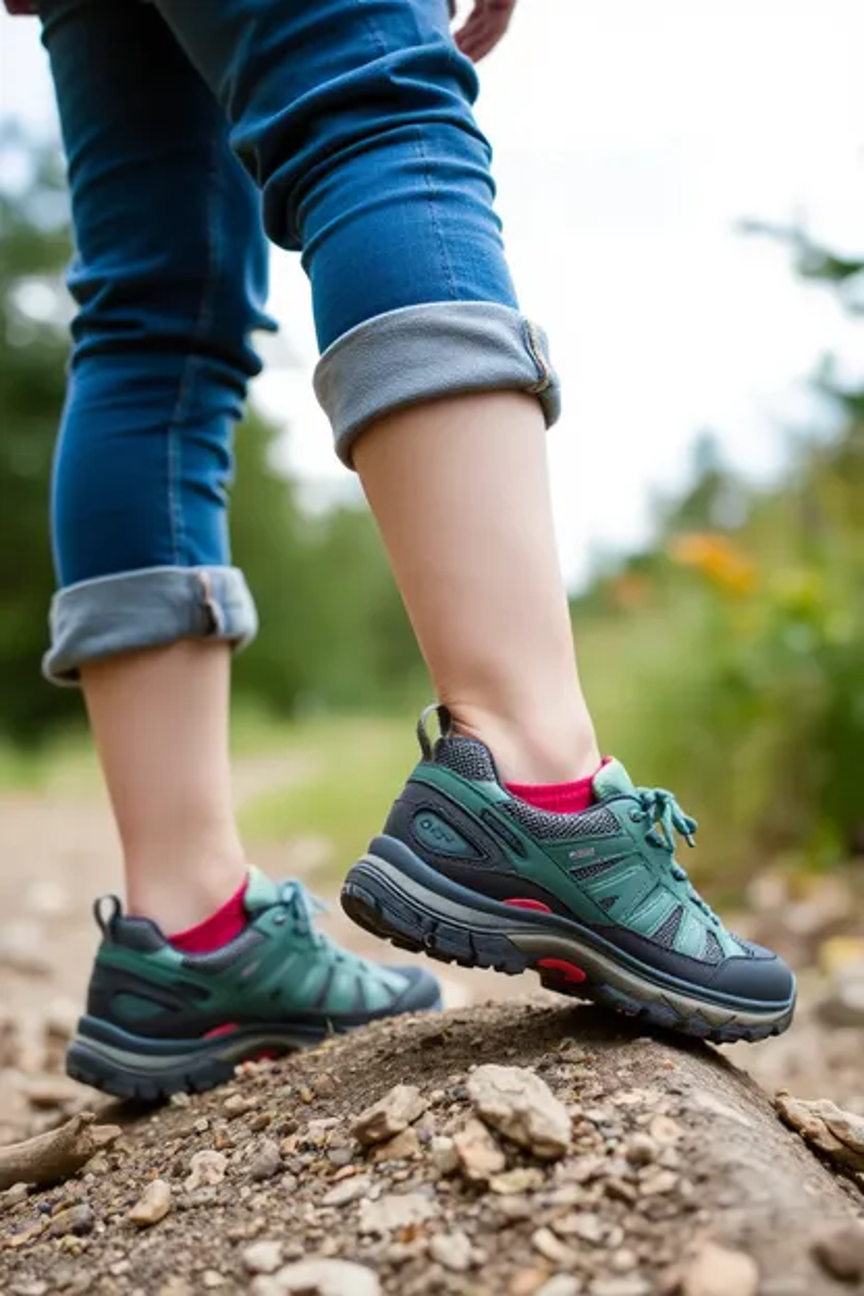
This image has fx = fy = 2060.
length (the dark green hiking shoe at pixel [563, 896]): 0.26 m
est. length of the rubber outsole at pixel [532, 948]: 0.27 m
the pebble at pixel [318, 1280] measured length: 0.06 m
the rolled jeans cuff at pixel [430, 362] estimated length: 0.13 m
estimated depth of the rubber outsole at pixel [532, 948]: 1.22 m
